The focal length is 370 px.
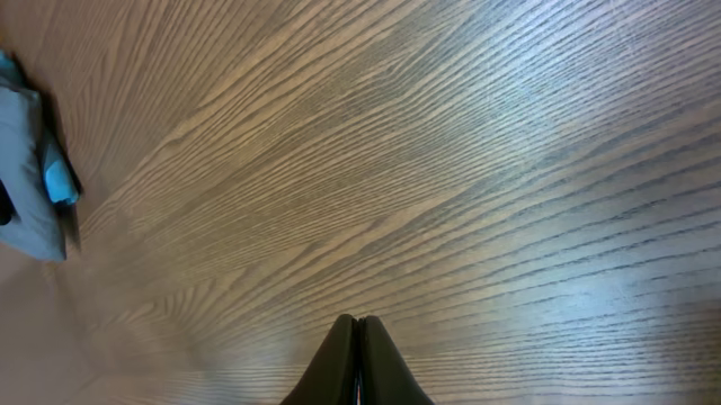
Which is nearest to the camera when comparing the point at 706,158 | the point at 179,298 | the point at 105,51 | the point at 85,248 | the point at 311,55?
the point at 706,158

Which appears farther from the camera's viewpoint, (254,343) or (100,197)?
(100,197)

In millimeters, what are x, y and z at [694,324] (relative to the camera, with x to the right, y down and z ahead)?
(179, 66, 193)

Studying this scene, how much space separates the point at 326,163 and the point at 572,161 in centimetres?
16.9

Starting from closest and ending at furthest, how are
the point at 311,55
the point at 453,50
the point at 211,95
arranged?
the point at 453,50 → the point at 311,55 → the point at 211,95

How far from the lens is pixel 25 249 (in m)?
0.588

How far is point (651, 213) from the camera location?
0.188 m

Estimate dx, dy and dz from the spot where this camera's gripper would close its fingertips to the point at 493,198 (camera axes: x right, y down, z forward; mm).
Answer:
(86, -36, 134)

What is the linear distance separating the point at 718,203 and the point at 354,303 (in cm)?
24.6

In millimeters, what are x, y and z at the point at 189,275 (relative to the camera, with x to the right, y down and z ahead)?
(-211, 94, 458)

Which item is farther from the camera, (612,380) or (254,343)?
(254,343)

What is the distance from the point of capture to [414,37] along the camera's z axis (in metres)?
0.224

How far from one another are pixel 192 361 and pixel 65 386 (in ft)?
1.743

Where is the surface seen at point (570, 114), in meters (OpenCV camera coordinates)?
(0.114, -0.046, 0.193)

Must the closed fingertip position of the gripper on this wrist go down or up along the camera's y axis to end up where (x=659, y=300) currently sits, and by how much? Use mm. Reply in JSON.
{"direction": "down", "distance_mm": 20}

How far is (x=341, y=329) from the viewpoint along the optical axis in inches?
3.23

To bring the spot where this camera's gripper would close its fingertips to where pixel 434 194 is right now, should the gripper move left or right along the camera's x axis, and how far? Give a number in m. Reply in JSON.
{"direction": "right", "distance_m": 0.053}

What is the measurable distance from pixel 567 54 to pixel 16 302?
1077mm

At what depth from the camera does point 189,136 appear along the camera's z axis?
0.371 meters

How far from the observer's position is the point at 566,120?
19.5cm

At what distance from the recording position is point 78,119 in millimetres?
489

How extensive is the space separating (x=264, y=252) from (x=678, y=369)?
0.321 meters

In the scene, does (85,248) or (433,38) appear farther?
(85,248)

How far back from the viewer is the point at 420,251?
0.268 meters

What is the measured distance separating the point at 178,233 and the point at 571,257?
0.412 m

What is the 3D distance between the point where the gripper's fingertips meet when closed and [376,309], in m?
0.222

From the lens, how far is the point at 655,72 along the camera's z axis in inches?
6.71
